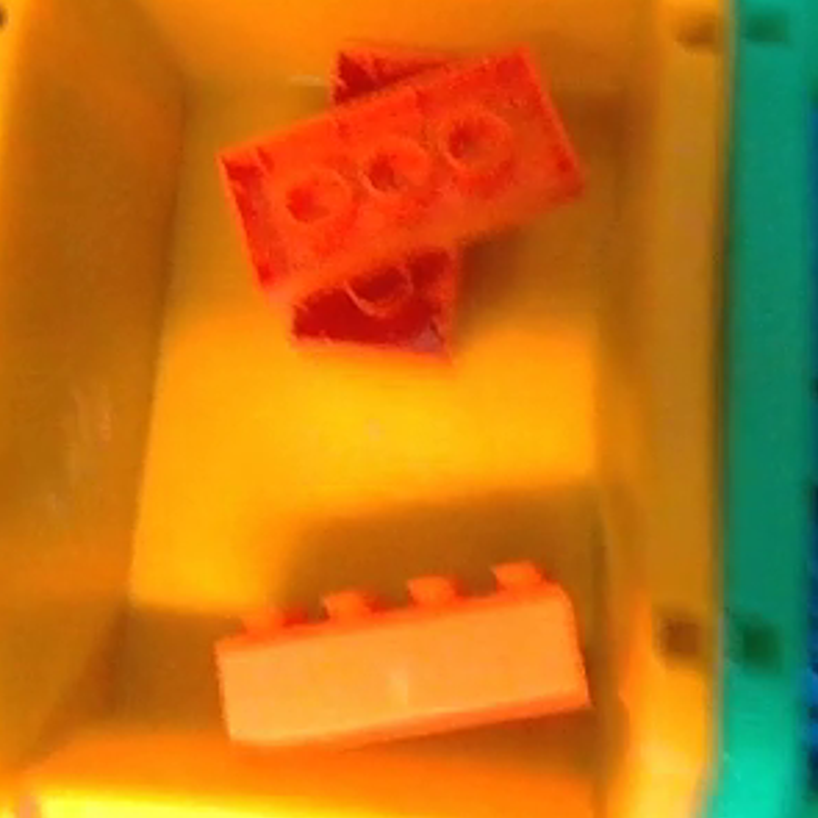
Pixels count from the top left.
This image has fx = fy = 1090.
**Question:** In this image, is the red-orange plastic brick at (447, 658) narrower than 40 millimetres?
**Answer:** Yep.

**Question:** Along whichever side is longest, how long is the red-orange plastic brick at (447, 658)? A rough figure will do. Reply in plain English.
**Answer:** The actual length of the red-orange plastic brick at (447, 658) is close to 63 millimetres.

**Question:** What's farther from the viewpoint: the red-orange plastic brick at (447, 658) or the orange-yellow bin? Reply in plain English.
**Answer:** As for the red-orange plastic brick at (447, 658) and the orange-yellow bin, the farther away is the orange-yellow bin.

